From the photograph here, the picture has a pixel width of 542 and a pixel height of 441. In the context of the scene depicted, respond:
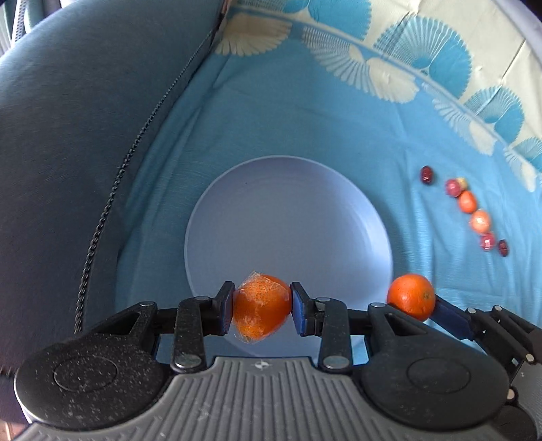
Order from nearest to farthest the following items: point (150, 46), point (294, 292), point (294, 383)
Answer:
point (294, 383) → point (294, 292) → point (150, 46)

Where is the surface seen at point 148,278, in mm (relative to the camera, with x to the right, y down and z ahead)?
(-98, 44, 195)

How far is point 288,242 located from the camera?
0.237 meters

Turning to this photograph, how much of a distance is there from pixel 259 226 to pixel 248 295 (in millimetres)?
112

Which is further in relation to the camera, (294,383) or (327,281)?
(327,281)

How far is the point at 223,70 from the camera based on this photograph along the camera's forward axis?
0.324 metres

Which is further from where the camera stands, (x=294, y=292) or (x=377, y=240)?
(x=377, y=240)

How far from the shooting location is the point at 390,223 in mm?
278

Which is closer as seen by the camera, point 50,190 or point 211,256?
point 50,190

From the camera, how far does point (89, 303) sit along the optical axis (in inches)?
5.94

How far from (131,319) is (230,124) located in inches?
10.11

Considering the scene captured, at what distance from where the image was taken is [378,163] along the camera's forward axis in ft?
1.020

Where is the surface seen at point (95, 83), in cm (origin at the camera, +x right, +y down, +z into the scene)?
(-13.0, -11.0, 13.9)

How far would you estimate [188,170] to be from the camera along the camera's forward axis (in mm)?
247

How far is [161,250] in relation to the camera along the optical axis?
0.207m

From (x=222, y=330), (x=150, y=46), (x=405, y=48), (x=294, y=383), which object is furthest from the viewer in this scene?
(x=405, y=48)

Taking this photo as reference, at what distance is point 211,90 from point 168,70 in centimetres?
7.8

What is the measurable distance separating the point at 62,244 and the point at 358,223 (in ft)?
0.866

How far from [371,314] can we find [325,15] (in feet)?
1.710

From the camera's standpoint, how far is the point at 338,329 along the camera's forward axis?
77 mm

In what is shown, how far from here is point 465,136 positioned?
0.401 m

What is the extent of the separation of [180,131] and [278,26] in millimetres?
321

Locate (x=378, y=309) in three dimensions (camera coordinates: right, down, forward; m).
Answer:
(0.046, 0.033, 0.091)
